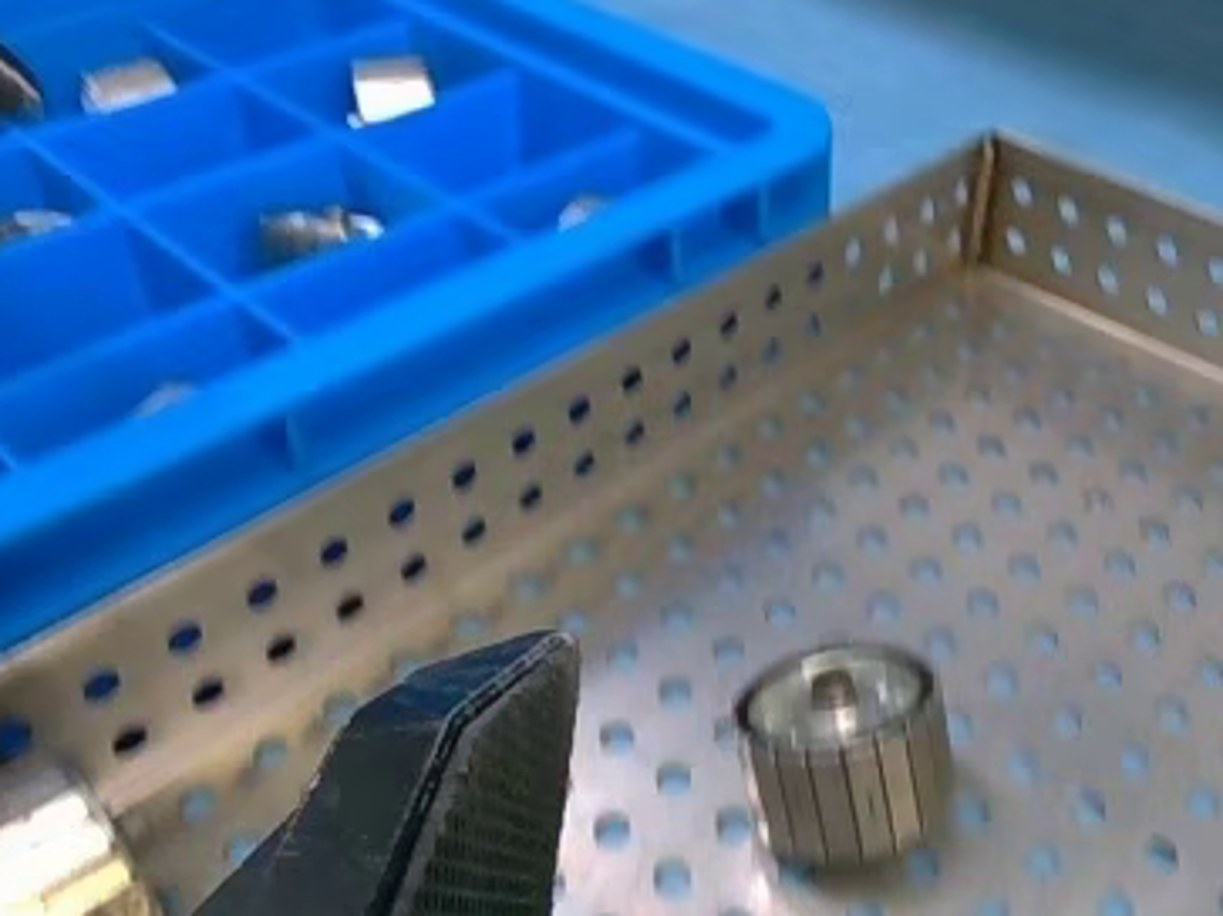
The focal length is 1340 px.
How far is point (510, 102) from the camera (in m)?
0.37
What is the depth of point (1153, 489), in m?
0.30
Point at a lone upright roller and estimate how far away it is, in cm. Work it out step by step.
Location: (843, 749)
Endpoints: (821, 649), (879, 864)
Span in the image = sqrt((879 - 821)**2 + (864 - 649)**2) = 223 px
Physical span ~ 3.8 cm
Depth = focal length * physical span / span in the image = 1340 * 3.8 / 223 = 22.8 cm
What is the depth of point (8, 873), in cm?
19.2
